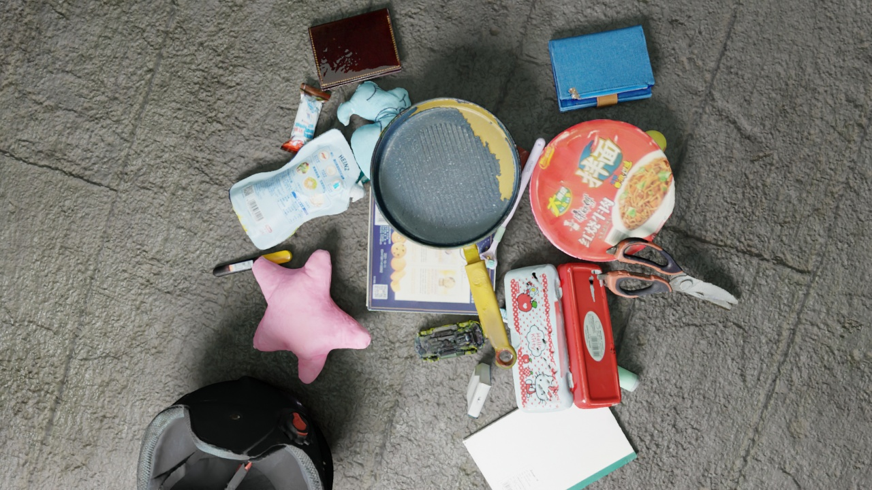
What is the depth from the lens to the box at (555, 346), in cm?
85.9
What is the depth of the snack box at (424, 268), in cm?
89.5
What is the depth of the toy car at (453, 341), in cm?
90.7
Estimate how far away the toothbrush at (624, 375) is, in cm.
90.0
